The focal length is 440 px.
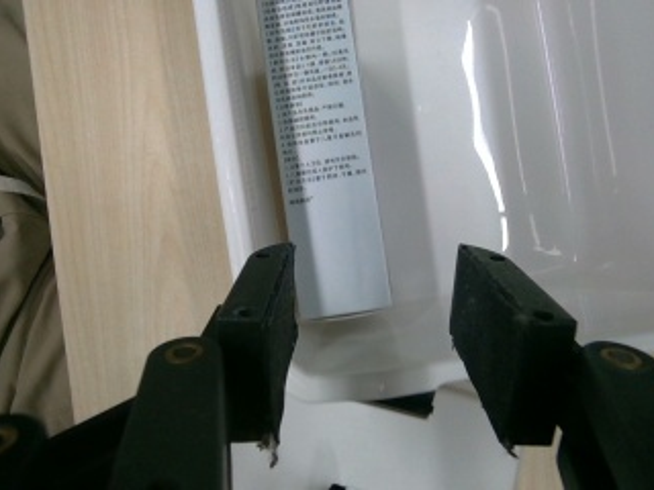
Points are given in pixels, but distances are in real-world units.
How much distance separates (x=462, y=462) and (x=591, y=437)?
0.190m

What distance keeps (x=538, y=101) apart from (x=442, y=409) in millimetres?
182

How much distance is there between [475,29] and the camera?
257 mm

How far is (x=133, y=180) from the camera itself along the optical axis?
261 mm

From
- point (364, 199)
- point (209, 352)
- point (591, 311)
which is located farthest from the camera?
point (591, 311)

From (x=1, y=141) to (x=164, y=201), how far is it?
19.5 cm

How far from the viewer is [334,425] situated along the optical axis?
9.02 inches

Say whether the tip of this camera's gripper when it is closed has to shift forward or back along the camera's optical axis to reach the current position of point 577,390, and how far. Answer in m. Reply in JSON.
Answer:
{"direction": "back", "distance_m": 0.047}

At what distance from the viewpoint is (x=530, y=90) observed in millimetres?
256

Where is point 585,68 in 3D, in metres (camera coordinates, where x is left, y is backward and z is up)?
(-0.150, -0.255, 0.103)

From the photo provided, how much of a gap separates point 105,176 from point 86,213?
0.95 inches

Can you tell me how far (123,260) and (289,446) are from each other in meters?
0.141

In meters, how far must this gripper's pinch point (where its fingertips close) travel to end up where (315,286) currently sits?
0.057

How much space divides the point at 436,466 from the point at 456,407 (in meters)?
0.033

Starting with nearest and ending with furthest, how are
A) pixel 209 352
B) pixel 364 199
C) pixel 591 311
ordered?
pixel 209 352
pixel 364 199
pixel 591 311

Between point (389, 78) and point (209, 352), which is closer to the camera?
point (209, 352)

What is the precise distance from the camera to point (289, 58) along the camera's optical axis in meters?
0.169

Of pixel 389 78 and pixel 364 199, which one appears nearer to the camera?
pixel 364 199

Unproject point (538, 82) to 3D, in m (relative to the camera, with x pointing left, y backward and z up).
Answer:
(-0.123, -0.256, 0.094)

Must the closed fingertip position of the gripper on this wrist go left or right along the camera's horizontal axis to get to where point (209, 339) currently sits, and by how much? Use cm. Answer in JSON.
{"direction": "left", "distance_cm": 2.8}

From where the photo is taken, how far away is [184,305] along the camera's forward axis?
0.849 ft

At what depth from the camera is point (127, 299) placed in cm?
25.9

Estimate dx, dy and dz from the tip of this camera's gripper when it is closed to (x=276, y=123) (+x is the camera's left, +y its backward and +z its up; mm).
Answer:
(29, -56, 55)

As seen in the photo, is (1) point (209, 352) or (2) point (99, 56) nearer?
(1) point (209, 352)

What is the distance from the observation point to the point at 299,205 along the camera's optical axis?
168 millimetres

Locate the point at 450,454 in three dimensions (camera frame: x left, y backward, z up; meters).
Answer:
(-0.064, -0.227, -0.108)

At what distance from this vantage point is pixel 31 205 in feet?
1.173
